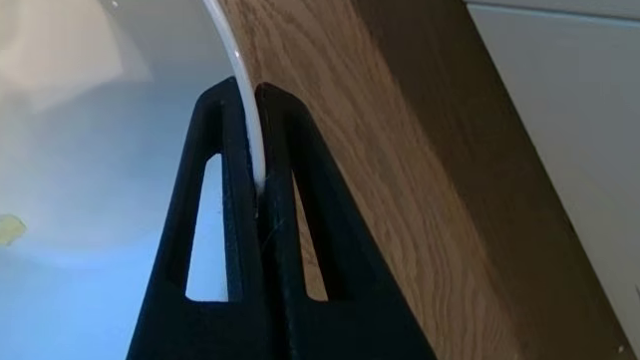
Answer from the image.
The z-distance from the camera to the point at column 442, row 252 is 76.2 cm.
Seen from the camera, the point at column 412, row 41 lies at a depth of 66.5 cm.
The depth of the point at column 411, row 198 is 72.5 cm.
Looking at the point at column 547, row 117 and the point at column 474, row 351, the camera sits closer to the point at column 547, row 117.
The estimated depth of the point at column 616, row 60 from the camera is 43.8 cm.
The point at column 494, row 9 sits 51.5 cm from the camera.
